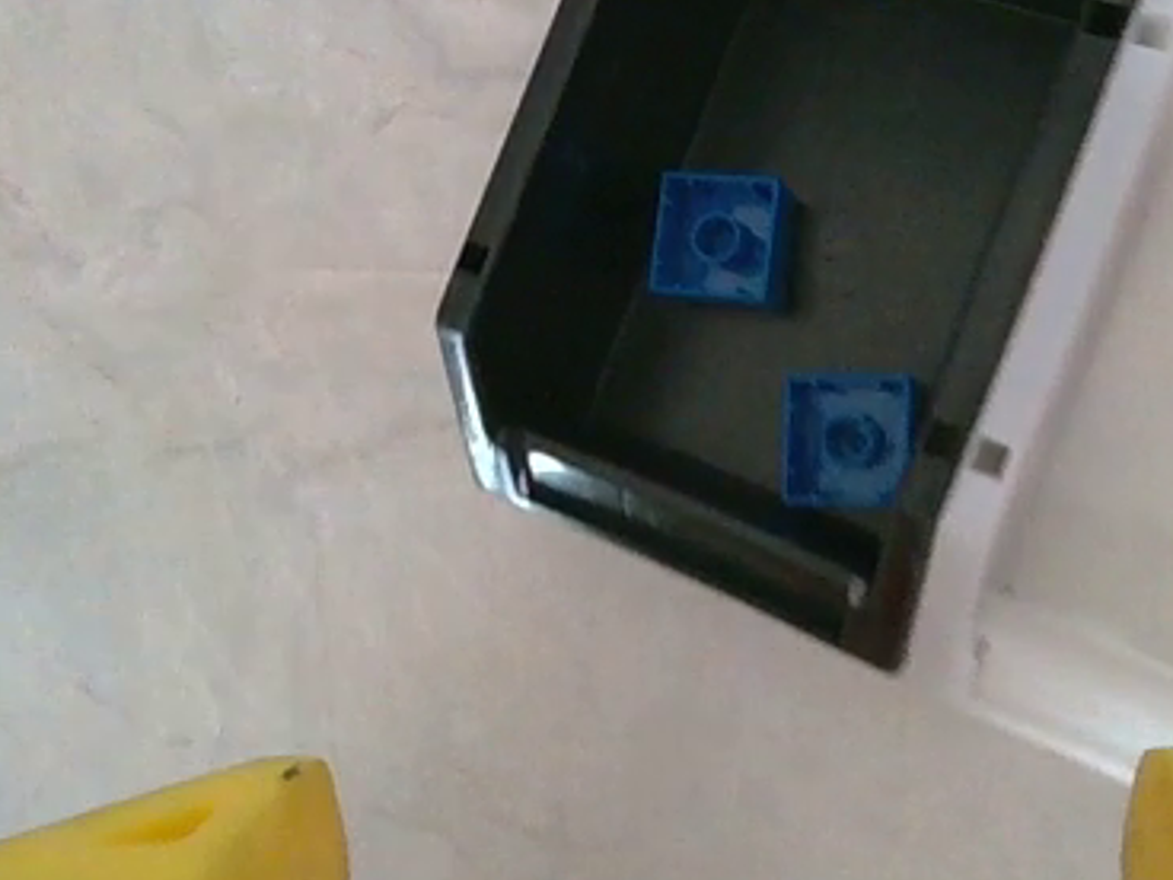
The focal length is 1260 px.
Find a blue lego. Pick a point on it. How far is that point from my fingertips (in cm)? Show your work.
Where the fingertips would meet: pixel (728, 817), depth ≈ 9.3 cm
Blue lego: pixel (846, 451), depth ≈ 31.2 cm
Ahead = object depth - fingertip depth = 31.2 - 9.3 = 21.9 cm
Right of the fingertips ≈ 3.3 cm
Down from the fingertips ≈ -0.9 cm
Total distance = √(ahead² + right² + down²) = √(21.9² + 3.3² + (-0.9)²) = 22.2 cm
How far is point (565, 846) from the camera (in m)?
0.34
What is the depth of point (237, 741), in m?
0.38
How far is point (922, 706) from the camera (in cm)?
32.0
